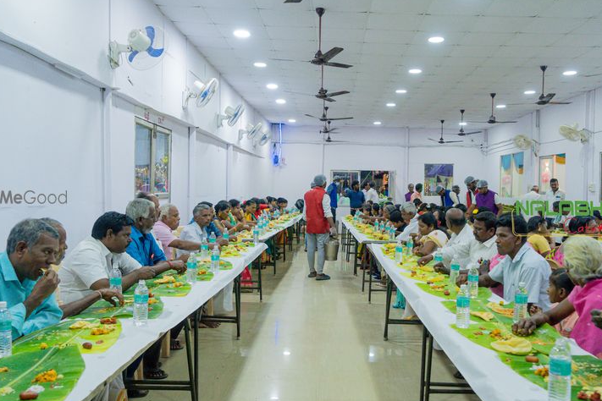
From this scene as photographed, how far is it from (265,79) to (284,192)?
24.6 ft

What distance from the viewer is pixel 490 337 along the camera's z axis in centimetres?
237

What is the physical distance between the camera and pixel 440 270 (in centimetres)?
425

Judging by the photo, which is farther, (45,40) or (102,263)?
(45,40)

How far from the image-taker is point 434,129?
17030mm

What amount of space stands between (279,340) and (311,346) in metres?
0.34

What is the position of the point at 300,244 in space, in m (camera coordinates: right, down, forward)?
(-0.01, 1.15, 12.88)

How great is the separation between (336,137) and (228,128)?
7154mm

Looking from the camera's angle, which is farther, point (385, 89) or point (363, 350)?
point (385, 89)

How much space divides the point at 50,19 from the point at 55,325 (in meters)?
2.60

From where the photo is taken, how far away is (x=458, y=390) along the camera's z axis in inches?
129

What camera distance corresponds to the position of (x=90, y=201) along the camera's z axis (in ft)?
15.7

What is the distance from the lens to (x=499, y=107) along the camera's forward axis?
12.5m

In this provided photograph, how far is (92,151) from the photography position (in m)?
4.86

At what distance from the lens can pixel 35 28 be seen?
3.74 meters

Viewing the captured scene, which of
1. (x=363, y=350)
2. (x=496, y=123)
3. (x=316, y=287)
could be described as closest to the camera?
(x=363, y=350)

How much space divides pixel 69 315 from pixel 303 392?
65.9 inches

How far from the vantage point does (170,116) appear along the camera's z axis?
7.08 meters

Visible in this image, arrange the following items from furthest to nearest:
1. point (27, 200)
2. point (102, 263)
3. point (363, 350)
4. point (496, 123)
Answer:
point (496, 123) → point (363, 350) → point (27, 200) → point (102, 263)

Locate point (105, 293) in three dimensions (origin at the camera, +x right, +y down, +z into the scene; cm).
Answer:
(-107, 51, 277)

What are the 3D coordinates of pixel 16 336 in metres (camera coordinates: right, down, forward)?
(-1.26, 0.61, 2.26)

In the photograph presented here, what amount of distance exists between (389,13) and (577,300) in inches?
190

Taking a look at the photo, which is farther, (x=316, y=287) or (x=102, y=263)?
(x=316, y=287)
